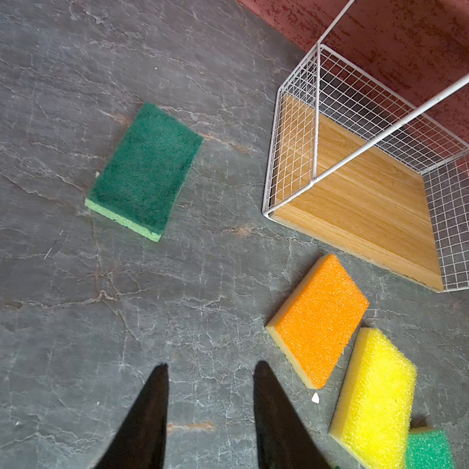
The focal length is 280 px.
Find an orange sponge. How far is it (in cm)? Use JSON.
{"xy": [312, 326], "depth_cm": 27.6}
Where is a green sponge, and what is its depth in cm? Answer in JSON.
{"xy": [132, 195], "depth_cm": 24.4}
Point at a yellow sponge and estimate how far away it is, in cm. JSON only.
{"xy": [370, 423], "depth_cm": 26.7}
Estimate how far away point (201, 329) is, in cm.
25.1
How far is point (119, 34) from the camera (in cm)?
32.4
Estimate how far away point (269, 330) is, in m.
0.271
